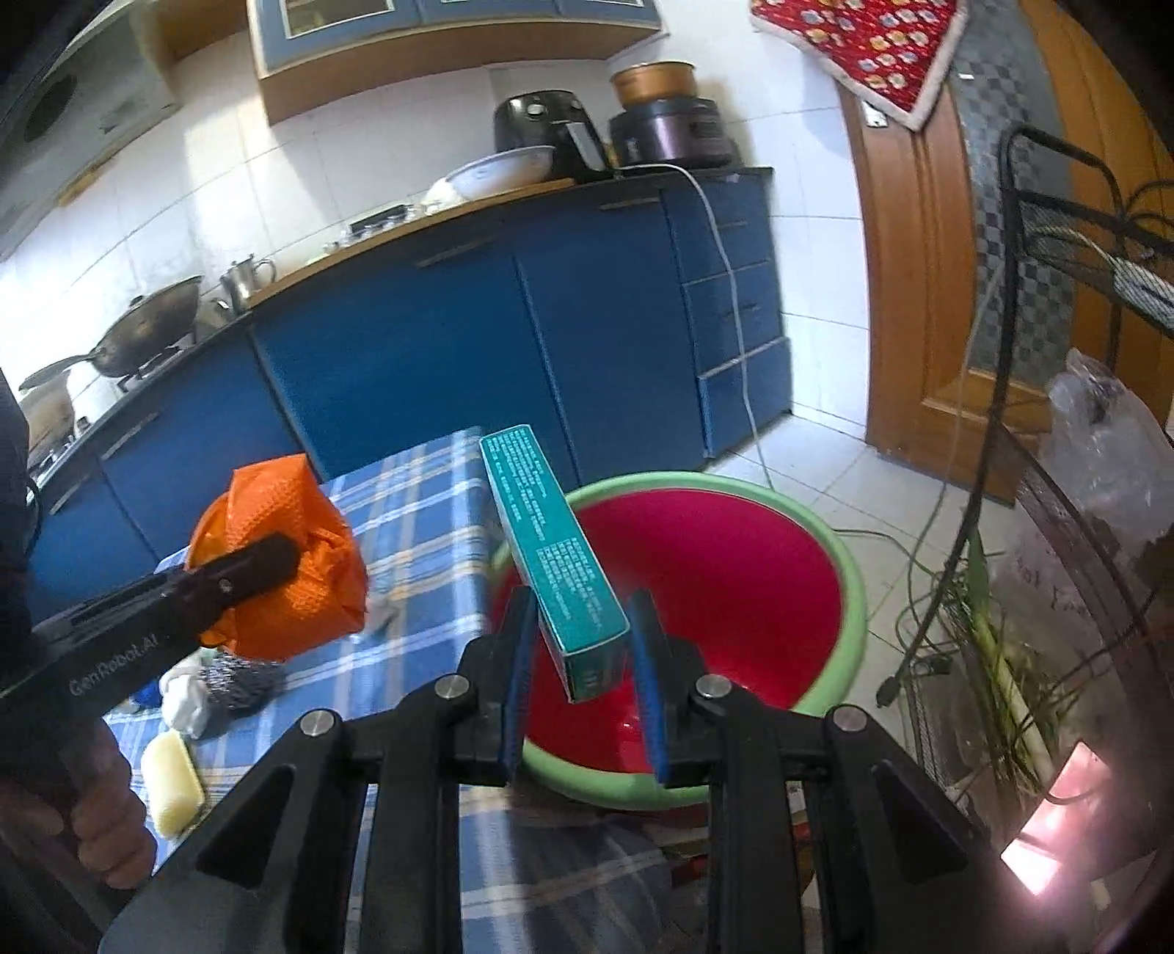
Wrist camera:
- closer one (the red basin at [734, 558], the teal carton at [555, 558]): The teal carton.
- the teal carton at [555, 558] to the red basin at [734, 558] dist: 26.3 cm.
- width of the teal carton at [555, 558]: 2.1 cm.
